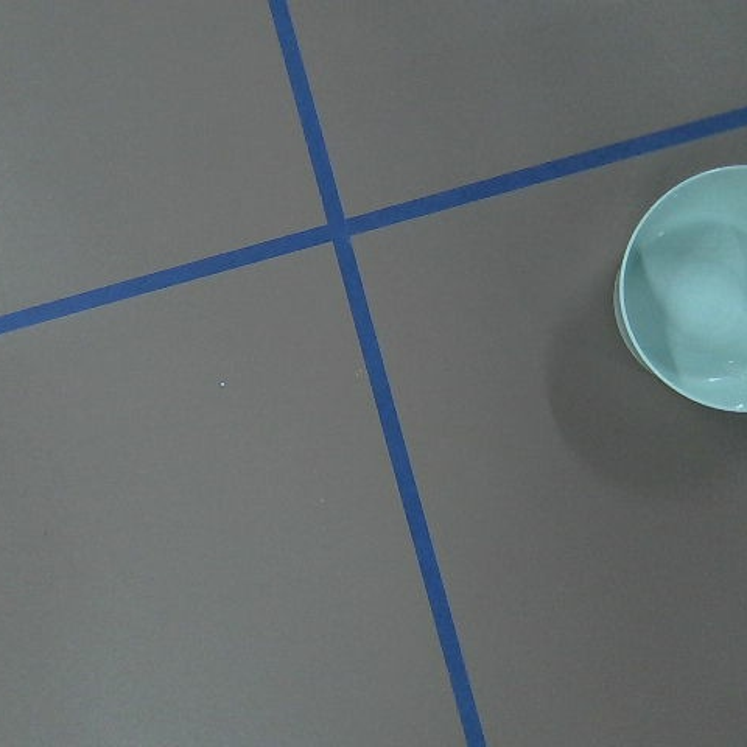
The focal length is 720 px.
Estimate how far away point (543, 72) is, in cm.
40.7
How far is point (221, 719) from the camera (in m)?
0.415
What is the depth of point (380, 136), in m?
0.412
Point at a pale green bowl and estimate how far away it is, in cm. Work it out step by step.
Pixel: (721, 284)
Edge pixels: (720, 168), (720, 408)
Size in pixels = 408 - 168 = 240 px
Actual size: about 12.5 cm
Depth = focal length * actual size / size in pixels = 720 * 12.5 / 240 = 37.5 cm
